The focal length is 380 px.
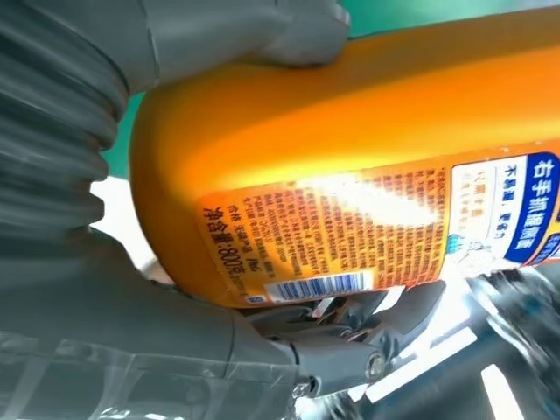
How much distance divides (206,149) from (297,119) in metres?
0.020

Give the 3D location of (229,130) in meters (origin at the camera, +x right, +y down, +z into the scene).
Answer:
(-0.011, -0.017, 0.082)

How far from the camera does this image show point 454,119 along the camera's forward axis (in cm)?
7.6

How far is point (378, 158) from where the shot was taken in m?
0.078

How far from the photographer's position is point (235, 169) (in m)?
0.082

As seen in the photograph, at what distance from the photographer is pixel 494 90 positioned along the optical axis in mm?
75

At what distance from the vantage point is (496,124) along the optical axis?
7.4 cm

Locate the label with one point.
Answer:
[393, 227]

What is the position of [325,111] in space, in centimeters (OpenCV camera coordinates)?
(1.0, -2.1, 8.0)

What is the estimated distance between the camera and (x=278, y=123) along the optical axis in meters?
0.081

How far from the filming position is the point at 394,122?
77 mm

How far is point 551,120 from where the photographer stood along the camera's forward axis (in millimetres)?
73
